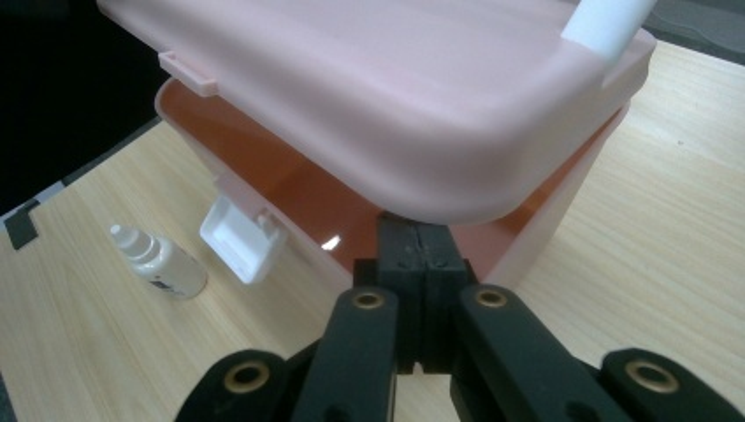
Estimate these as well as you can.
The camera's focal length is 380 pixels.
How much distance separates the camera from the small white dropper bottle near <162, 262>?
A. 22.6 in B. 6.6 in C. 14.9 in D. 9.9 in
D
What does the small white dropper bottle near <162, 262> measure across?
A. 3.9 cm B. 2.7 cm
B
